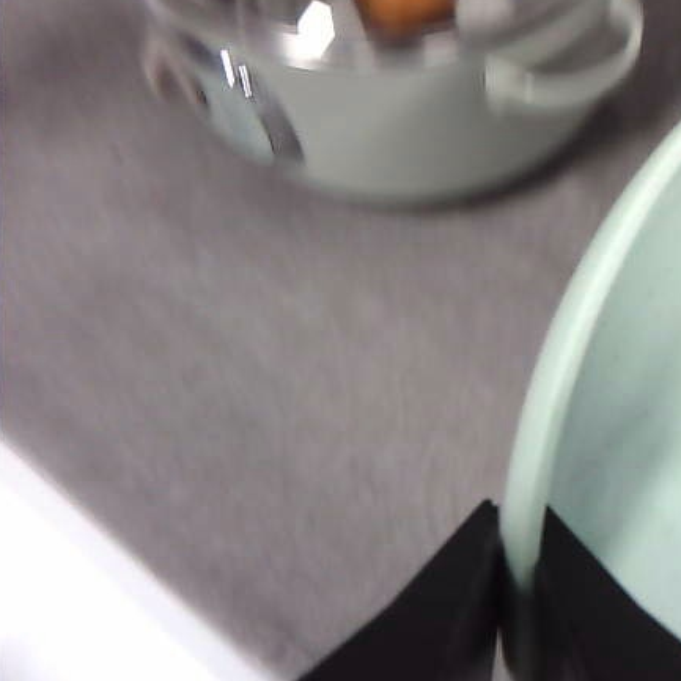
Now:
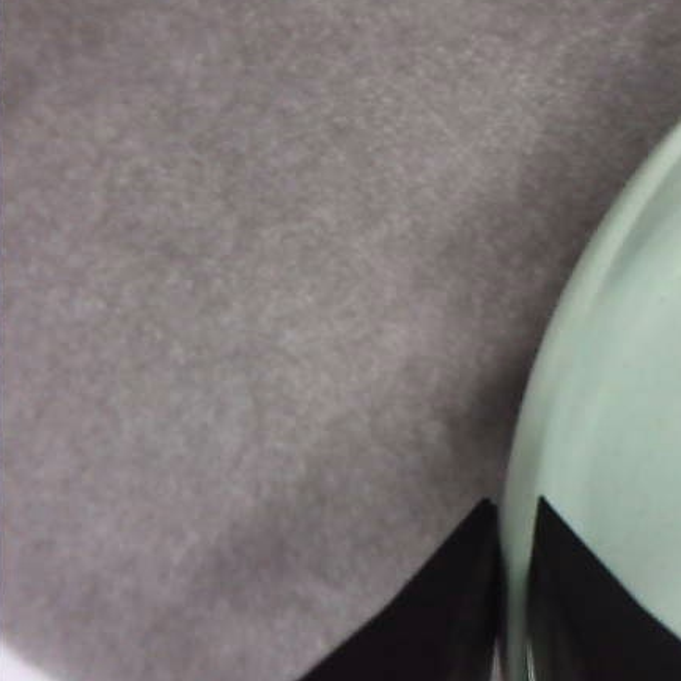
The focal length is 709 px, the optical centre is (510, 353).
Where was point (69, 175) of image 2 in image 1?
[212, 392]
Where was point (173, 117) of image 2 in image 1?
[252, 364]
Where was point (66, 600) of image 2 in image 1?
[201, 571]
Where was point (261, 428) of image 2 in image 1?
[284, 489]
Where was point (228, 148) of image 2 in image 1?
[272, 373]
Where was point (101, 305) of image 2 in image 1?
[221, 442]
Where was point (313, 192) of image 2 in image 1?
[306, 386]
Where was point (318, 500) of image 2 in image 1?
[308, 520]
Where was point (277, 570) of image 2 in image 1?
[290, 554]
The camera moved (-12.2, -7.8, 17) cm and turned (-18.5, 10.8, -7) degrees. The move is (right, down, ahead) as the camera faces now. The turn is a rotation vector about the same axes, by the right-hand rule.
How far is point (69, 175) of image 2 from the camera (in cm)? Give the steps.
Same point in image 1: (212, 392)
Lens distortion: small
With the camera's turn undone = (212, 392) rotated by (18.5, -10.8, 7) degrees = (31, 97)
Parallax in y = 97 - 175 = -78 px
Pixels from centre = 97 - 353 = -256 px
Depth = (focal length * move down - pixels from centre * move ahead) / parallax = (709 * (-7.8) - (-256) * 17) / (-78) = (-5530.2 - (-4352)) / (-78) = -1178.2 / (-78) = 15.1 cm
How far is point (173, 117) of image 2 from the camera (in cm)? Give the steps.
Same point in image 1: (252, 364)
Lens distortion: small
With the camera's turn undone = (252, 364) rotated by (18.5, -10.8, 7) degrees = (81, 70)
Parallax in x = 81 - 173 = -92 px
Pixels from centre = 81 - 510 = -429 px
Depth = (focal length * move right - pixels from centre * move ahead) / parallax = (709 * (-12.2) - (-429) * 17) / (-92) = (-8649.8 - (-7293)) / (-92) = -1356.8 / (-92) = 14.7 cm
